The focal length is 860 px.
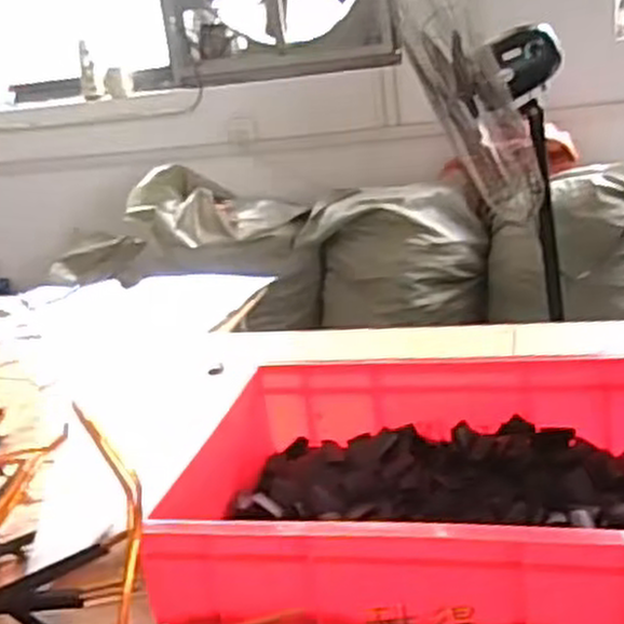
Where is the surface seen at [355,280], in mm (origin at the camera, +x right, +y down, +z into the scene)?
(133, -98, 2633)

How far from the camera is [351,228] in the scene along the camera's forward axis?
2.56 metres

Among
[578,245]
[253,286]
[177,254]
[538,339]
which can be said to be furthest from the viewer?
[177,254]

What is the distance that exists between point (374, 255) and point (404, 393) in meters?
1.75

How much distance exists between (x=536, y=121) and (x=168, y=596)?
158.7 cm

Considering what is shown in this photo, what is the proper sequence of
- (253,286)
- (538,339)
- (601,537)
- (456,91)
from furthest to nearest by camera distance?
(456,91) > (253,286) > (538,339) > (601,537)

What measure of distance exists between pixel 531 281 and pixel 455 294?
0.23 metres

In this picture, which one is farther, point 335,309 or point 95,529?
point 335,309

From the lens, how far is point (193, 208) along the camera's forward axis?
8.757 feet

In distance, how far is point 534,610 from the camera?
1.834 ft

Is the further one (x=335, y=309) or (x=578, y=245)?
(x=335, y=309)

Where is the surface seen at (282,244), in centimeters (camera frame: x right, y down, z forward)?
(-9.2, -21.0, 267.3)

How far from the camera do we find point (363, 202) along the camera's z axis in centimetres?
256.2

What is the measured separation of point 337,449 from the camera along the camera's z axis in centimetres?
81.5

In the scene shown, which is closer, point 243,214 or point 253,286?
point 253,286

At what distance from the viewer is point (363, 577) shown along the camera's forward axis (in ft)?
1.92

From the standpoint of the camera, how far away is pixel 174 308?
1.72 m

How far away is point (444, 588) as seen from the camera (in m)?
0.58

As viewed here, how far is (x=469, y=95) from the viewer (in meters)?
1.99

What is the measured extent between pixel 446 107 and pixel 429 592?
63.44 inches

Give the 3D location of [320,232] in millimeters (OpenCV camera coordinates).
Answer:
(24, -242, 2622)

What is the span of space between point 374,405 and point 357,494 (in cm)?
10.5
